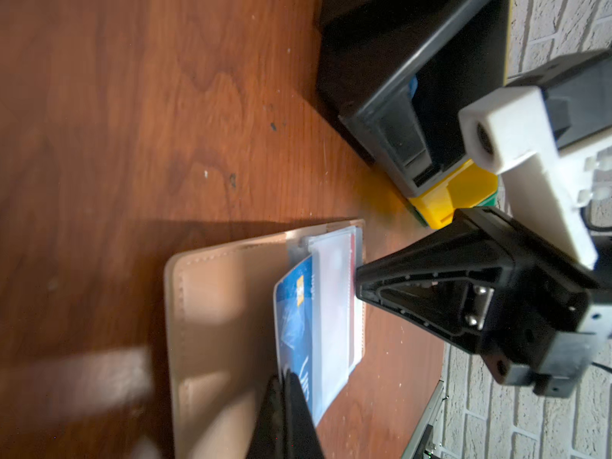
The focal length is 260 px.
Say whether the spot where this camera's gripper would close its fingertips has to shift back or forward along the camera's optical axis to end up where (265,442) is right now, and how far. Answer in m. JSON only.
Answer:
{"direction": "back", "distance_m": 0.031}

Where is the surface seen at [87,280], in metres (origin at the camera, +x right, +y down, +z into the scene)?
(-0.057, 0.012, 0.062)

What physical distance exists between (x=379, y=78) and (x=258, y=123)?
54 millimetres

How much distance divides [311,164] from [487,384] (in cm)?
79.8

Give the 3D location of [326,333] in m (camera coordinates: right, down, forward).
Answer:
(0.011, 0.057, 0.150)

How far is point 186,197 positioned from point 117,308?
3.7 centimetres

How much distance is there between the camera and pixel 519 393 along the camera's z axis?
63.8 centimetres

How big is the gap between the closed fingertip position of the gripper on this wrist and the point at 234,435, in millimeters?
31

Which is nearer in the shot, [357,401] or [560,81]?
[560,81]

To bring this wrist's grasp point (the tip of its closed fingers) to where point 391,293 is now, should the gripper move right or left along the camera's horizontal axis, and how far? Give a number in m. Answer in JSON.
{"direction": "right", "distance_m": 0.066}

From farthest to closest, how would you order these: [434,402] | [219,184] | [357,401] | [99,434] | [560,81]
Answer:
[434,402] > [357,401] > [560,81] > [219,184] > [99,434]

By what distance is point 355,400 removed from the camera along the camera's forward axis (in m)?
0.218

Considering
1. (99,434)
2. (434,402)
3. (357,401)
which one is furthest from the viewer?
(434,402)

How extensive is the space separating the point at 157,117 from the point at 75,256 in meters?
0.043

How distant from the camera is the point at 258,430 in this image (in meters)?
0.065

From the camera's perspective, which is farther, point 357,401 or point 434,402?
point 434,402

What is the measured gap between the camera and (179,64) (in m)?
0.081

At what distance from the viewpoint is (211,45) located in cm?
9.0

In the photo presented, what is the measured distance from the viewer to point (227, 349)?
0.309 ft

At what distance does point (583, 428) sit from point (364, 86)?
863 mm

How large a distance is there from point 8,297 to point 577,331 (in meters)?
0.202

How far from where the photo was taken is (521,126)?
5.04 inches

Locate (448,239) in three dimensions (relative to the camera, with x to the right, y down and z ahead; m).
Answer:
(0.088, 0.006, 0.169)

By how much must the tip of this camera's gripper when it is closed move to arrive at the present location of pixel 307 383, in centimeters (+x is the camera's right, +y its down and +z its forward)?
(0.9, 1.3, 2.6)

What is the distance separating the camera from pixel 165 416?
0.262ft

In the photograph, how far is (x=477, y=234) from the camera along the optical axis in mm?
167

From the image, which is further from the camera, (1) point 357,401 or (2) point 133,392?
(1) point 357,401
